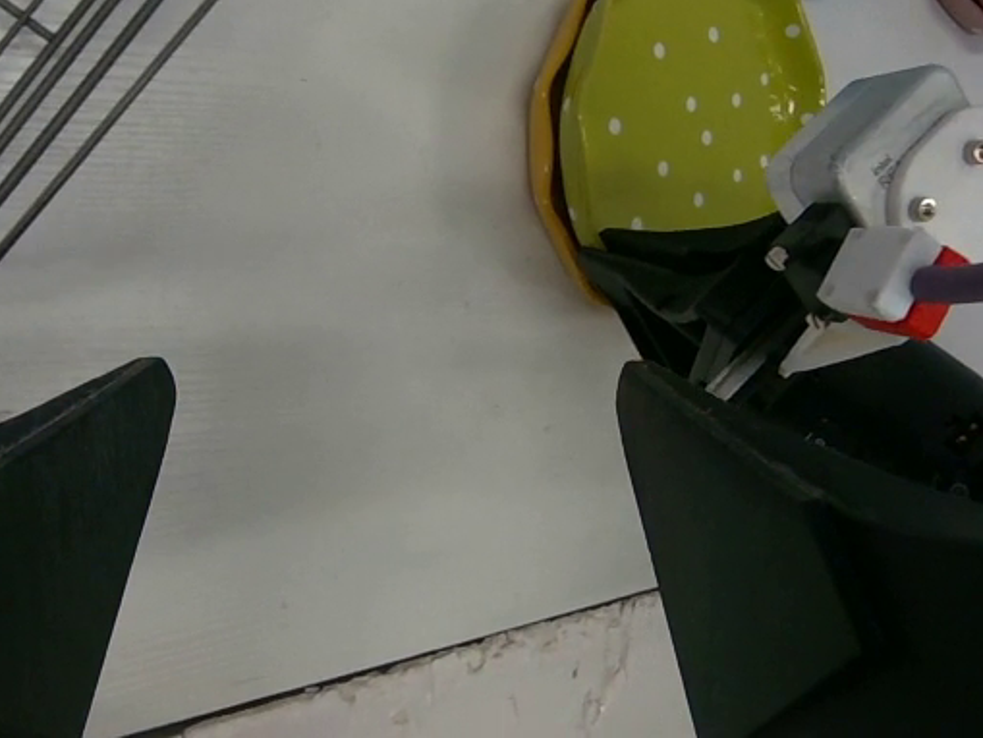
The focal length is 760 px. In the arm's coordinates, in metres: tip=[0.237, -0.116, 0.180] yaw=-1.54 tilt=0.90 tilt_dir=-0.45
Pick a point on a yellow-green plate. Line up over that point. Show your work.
Yellow-green plate: pixel (692, 82)
Where the gripper would land: (193, 287)
Error right in the image ≈ 0.232 m
Error up in the image ≈ 0.092 m
Image right, in the arm's axes = (cos(yaw), sin(yaw)) = (cos(-1.54), sin(-1.54)) = (0.031, -1.000)
Image up, in the arm's axes = (-sin(yaw), cos(yaw)) = (1.000, 0.031)
Move = error right * image right + error up * image up = 0.232 * (0.031, -1.000) + 0.092 * (1.000, 0.031) = (0.099, -0.229) m
Goal = tip + move = (0.237, -0.116) + (0.099, -0.229) = (0.336, -0.345) m
Length of the move = sqrt(0.099^2 + (-0.229)^2) = 0.249 m
Already lined up (within 0.02 m)? 0.249 >= 0.02, so no
